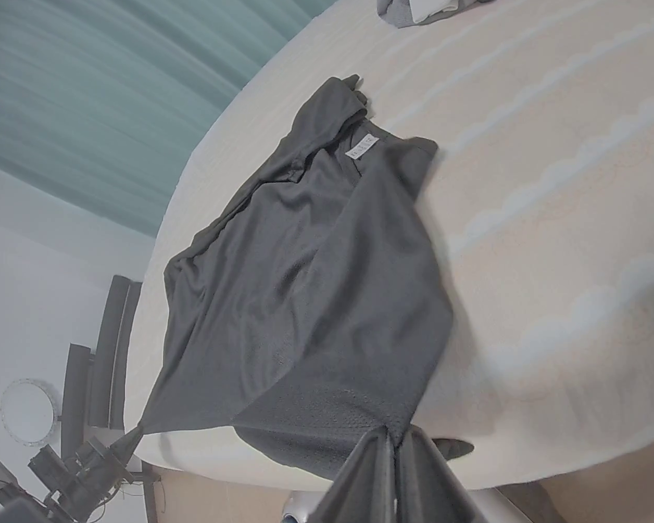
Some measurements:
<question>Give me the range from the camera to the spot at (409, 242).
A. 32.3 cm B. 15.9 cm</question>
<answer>B</answer>
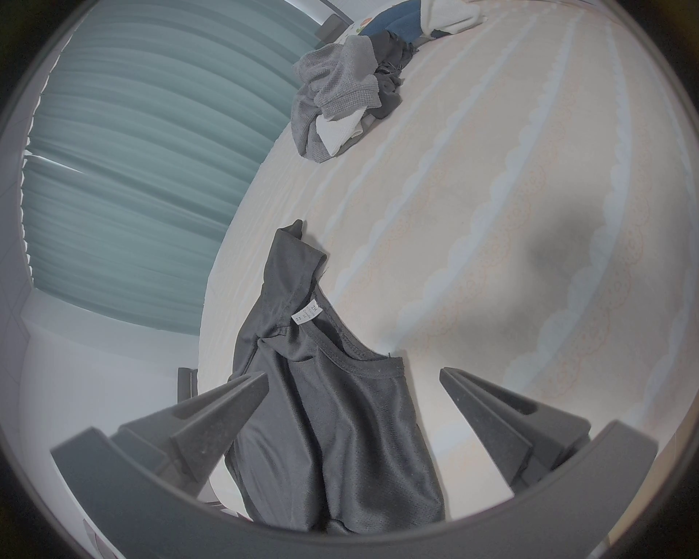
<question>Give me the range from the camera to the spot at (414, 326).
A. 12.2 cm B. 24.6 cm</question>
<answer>A</answer>
